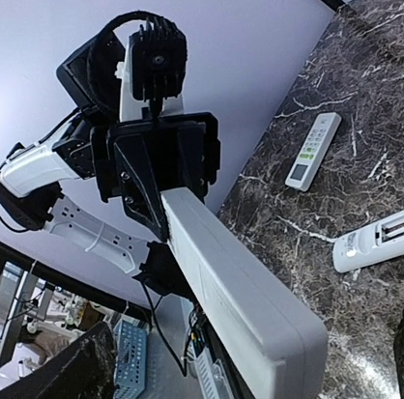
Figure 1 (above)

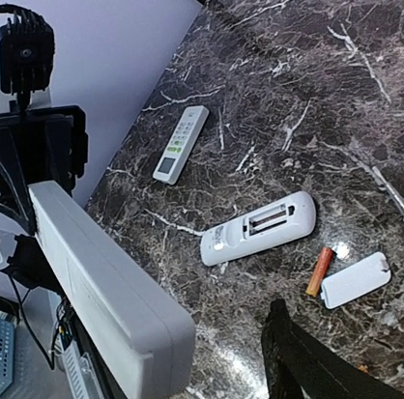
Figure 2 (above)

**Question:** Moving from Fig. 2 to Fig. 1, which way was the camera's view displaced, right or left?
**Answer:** left

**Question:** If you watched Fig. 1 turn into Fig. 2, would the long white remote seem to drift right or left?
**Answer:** left

